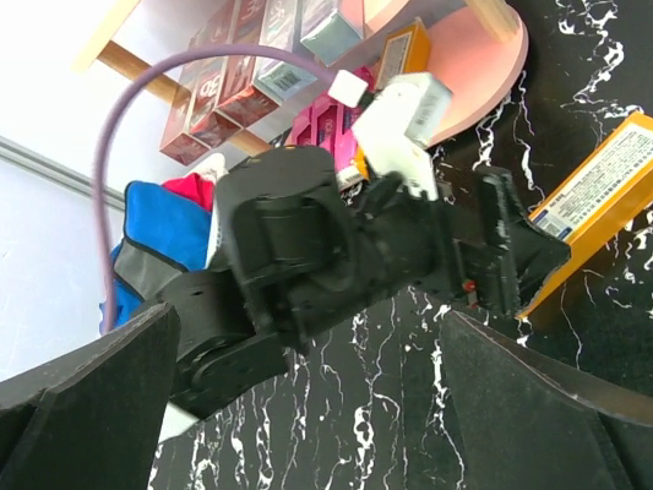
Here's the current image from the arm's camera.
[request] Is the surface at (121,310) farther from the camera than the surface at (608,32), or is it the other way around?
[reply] the surface at (121,310)
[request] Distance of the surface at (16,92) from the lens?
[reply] 78.6 cm
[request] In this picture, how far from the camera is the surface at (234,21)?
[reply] 55.9 cm
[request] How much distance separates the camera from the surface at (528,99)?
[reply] 52.1 cm
